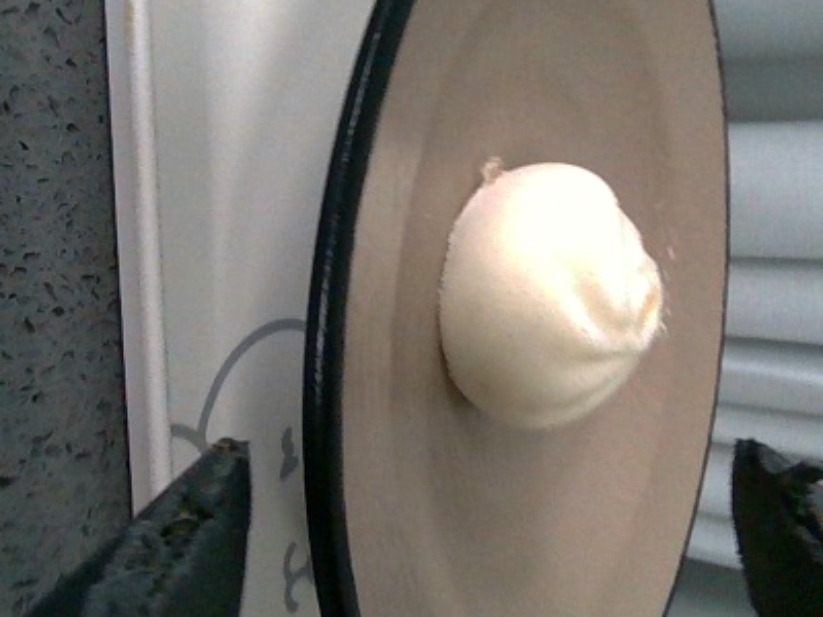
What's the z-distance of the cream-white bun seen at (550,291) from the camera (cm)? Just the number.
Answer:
16.1
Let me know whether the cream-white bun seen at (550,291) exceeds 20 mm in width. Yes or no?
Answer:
Yes.
